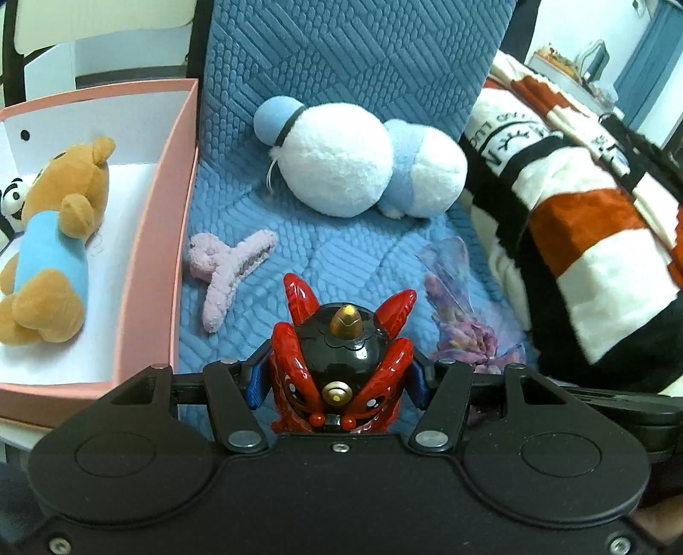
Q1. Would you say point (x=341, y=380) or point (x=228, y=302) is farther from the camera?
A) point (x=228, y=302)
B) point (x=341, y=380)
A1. A

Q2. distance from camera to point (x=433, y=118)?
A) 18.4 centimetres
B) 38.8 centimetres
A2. B

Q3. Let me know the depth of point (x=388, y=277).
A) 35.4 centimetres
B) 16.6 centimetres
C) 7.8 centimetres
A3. A

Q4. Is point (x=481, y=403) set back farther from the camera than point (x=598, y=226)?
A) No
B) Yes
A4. A

